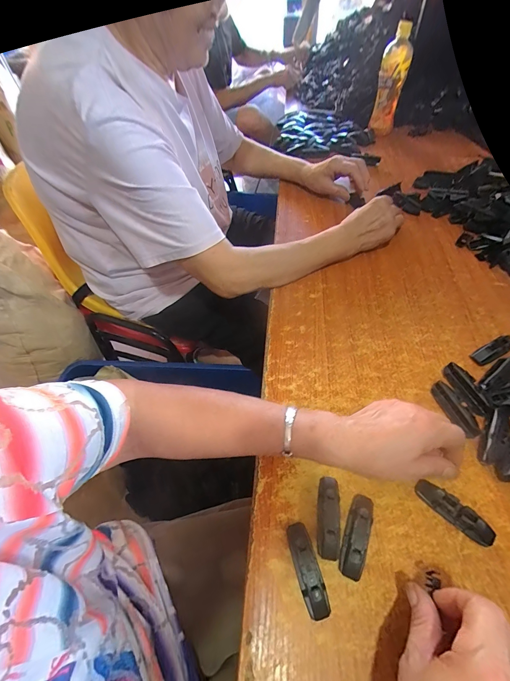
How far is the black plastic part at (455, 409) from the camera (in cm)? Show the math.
Edges: (433, 384), (478, 435)
True size: about 8.4 cm
Apparent size = sqrt((478 - 433)^2 + (435 - 384)^2) = 68 px
Focal length: about 300 px
Distance from the camera = focal length * true size / apparent size = 300 * 8.4 / 68 = 37.1 cm
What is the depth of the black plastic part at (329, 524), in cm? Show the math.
Edges: (328, 476), (328, 560)
True size: about 8.5 cm
Apparent size = 560 - 476 = 84 px
Distance from the camera = focal length * true size / apparent size = 300 * 8.5 / 84 = 30.4 cm
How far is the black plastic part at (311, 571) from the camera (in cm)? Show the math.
Edges: (292, 523), (323, 619)
True size: about 9.5 cm
Apparent size = sqrt((323 - 292)^2 + (619 - 523)^2) = 101 px
Distance from the camera = focal length * true size / apparent size = 300 * 9.5 / 101 = 28.2 cm
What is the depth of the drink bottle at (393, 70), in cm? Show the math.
Edges: (408, 19), (375, 134)
True size: about 30.7 cm
Apparent size = sqrt((408 - 375)^2 + (134 - 19)^2) = 120 px
Distance from the camera = focal length * true size / apparent size = 300 * 30.7 / 120 = 76.8 cm
